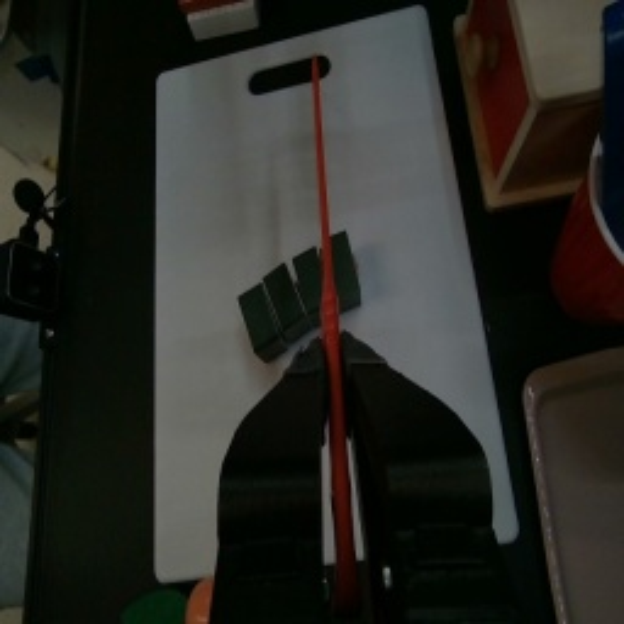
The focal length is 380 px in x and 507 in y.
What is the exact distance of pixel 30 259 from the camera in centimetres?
33.6

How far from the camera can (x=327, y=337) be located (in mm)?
128

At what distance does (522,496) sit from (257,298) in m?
0.223

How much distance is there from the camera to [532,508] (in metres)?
0.267

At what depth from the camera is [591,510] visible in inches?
10.24

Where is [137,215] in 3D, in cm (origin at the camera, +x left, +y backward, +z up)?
(17.4, -37.2, 7.2)

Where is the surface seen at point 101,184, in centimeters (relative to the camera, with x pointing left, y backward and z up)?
(21.9, -38.8, 9.9)

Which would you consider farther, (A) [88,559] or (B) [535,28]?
(A) [88,559]

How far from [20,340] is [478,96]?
618mm

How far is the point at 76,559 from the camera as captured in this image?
310 mm

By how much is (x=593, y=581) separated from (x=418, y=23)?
1.224 feet

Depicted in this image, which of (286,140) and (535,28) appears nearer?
(535,28)

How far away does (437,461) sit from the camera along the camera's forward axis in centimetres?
7.3

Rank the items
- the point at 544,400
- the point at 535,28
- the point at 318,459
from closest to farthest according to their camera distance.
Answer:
the point at 318,459 < the point at 535,28 < the point at 544,400

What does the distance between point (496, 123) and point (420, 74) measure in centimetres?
9.3

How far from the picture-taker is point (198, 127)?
1.255ft

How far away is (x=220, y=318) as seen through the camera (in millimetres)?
335

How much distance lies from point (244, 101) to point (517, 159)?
0.254m

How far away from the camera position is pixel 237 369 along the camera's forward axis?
32.2cm

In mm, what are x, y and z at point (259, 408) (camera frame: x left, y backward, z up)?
(13, -93, -17)

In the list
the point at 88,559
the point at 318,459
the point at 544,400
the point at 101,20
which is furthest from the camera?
the point at 101,20

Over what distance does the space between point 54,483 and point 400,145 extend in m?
0.378

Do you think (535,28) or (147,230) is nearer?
(535,28)
